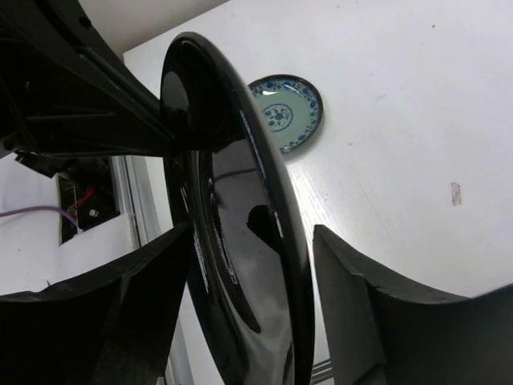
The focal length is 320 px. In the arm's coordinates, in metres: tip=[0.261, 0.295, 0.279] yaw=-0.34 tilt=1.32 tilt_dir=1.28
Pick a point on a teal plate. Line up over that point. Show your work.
Teal plate: pixel (287, 112)
Spot straight below the gripper: (307, 297)
Offset right in the image ≈ -0.015 m
Offset up in the image ≈ 0.273 m
Image right, in the arm's axes = (cos(yaw), sin(yaw)) = (cos(-0.34), sin(-0.34)) = (0.943, -0.333)
Image up, in the arm's axes = (-sin(yaw), cos(yaw)) = (0.333, 0.943)
Move = offset right · image right + offset up · image up = -0.015 · (0.943, -0.333) + 0.273 · (0.333, 0.943) = (0.077, 0.262) m
New position = tip + move = (0.261, 0.295) + (0.077, 0.262) = (0.338, 0.557) m
Length of the move = √(0.077² + 0.262²) = 0.273 m
Already lined up (within 0.02 m)? 0.273 ≥ 0.02, so no
